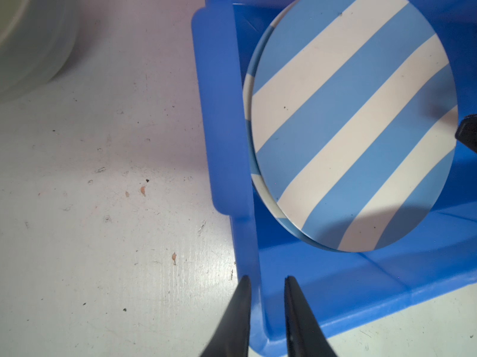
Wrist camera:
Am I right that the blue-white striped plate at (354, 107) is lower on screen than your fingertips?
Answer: no
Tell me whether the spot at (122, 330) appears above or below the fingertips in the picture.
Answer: below
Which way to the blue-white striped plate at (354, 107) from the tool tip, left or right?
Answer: right
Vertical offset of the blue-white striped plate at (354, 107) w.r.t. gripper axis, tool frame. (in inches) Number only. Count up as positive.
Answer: 2.4
